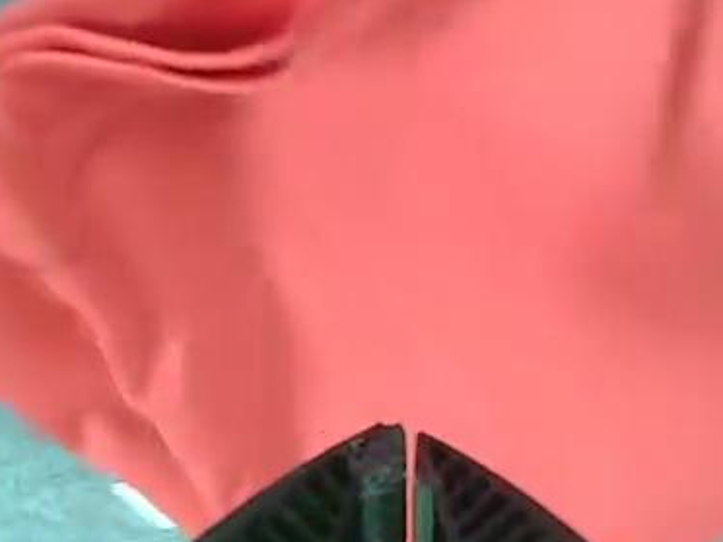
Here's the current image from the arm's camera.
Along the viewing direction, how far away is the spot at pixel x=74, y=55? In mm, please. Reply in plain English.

The camera is 168 millimetres from the spot at pixel x=74, y=55.

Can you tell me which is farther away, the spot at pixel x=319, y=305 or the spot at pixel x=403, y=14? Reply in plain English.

the spot at pixel x=319, y=305

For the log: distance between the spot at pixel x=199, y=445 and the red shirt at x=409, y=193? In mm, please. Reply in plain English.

Around 79 millimetres.

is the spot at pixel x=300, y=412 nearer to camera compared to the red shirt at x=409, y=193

No

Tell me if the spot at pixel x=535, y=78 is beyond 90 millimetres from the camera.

Yes

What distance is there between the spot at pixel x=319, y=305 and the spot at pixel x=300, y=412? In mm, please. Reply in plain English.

Best guess: 28 millimetres.

